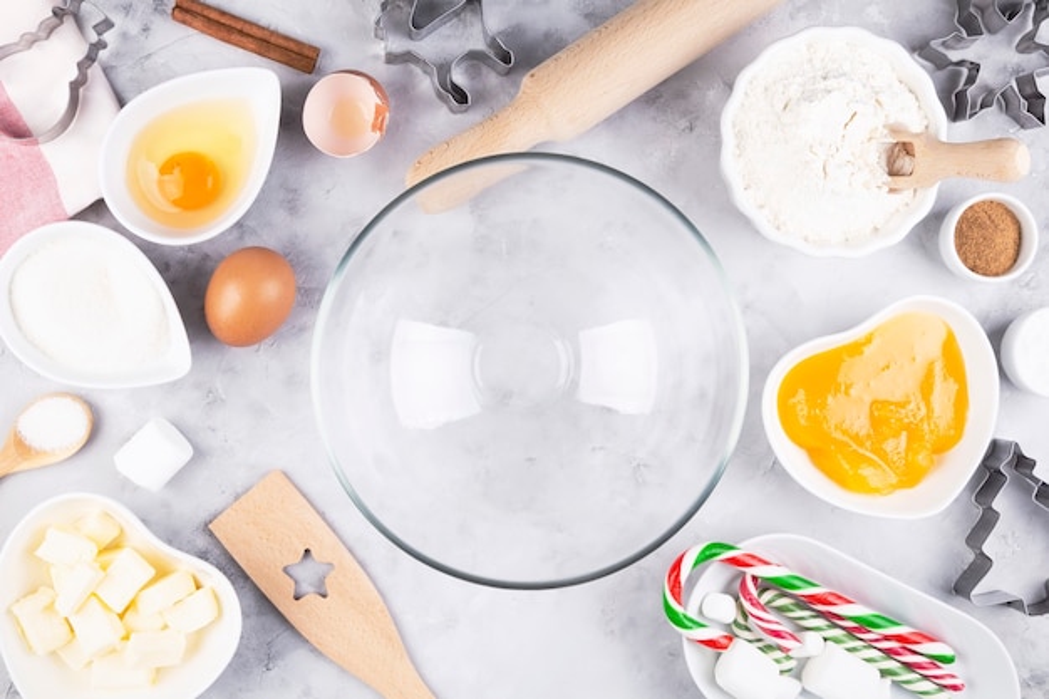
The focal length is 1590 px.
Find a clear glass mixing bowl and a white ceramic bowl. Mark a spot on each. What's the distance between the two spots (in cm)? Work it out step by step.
Clear glass mixing bowl: at (530, 371), depth ≈ 91.9 cm
White ceramic bowl: at (947, 461), depth ≈ 100.3 cm
Gap in the image plane ≈ 27.0 cm
Depth gap = 100.3 − 91.9 = 8.4 cm
Distance = √(gap in the image plane² + depth gap²) = √(27.0² + 8.4²) = 28.3 cm
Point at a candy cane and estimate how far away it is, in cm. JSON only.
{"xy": [815, 595], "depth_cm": 99.7}
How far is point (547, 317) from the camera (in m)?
0.914
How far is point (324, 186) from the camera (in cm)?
103.1
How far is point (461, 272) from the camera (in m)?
0.909
